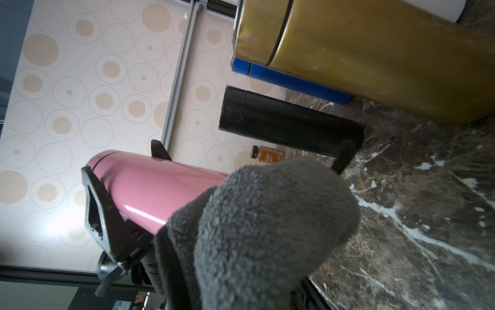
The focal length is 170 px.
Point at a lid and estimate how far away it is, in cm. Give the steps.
Location: (232, 107)
Opposite edges: (221, 107), (242, 112)
Apparent size = √((242 − 221)² + (112 − 107)²) = 22 px
True size ≈ 2.8 cm
Depth = focal length × true size ÷ apparent size = 170 × 2.8 ÷ 22 = 21.6 cm
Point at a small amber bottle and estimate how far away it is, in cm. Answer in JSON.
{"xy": [269, 155], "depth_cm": 56.4}
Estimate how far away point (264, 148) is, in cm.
56.7
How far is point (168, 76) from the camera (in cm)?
67.2
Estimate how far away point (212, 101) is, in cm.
69.9
